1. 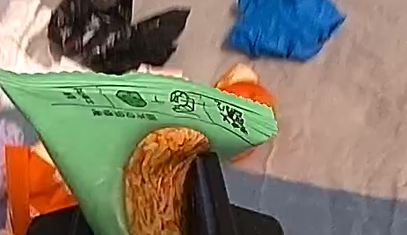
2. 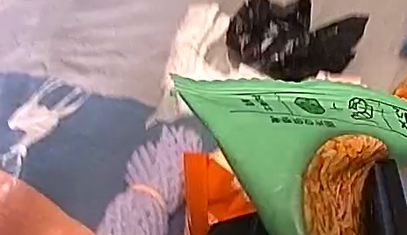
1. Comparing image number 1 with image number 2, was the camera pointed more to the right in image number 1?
Yes.
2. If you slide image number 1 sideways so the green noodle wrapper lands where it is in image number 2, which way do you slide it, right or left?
Right.
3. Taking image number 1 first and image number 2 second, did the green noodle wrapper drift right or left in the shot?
Right.
